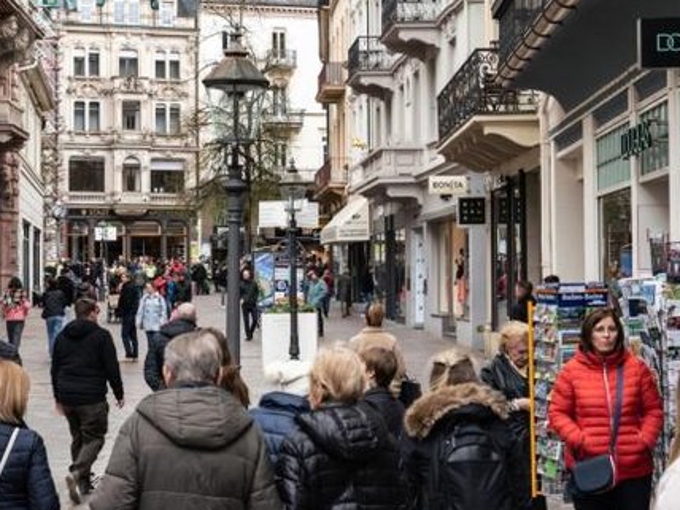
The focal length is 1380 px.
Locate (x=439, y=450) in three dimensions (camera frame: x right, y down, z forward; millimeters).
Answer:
(418, 828, 5887)

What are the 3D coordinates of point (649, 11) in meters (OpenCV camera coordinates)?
(3.29, -2.60, 14.98)

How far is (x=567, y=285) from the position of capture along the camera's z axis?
982 centimetres

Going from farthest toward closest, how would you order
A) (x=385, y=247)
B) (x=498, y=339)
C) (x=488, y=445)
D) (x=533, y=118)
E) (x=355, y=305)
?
(x=355, y=305)
(x=385, y=247)
(x=533, y=118)
(x=498, y=339)
(x=488, y=445)

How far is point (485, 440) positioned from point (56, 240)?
74490mm

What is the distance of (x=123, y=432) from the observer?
483 cm

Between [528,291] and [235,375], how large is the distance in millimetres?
6607

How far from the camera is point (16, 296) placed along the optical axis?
84.3ft

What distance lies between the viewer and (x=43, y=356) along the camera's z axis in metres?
28.5

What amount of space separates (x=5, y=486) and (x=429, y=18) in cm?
2882

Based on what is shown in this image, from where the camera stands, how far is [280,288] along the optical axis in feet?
90.4

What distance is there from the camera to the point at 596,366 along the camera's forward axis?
787cm

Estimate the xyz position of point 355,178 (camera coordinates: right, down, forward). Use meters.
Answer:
(0.49, -2.53, 45.99)

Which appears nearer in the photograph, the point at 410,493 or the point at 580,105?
the point at 410,493

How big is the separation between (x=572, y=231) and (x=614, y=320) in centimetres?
1413

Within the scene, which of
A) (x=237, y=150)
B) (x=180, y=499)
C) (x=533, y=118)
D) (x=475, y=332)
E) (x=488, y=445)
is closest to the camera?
(x=180, y=499)

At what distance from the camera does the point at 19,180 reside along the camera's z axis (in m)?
51.3

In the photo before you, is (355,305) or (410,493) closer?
(410,493)

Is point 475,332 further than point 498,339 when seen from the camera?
Yes

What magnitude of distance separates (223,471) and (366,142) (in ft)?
140

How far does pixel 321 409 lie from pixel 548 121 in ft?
58.2

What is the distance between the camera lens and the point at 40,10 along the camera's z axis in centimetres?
5857

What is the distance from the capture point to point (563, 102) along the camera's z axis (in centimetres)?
2066
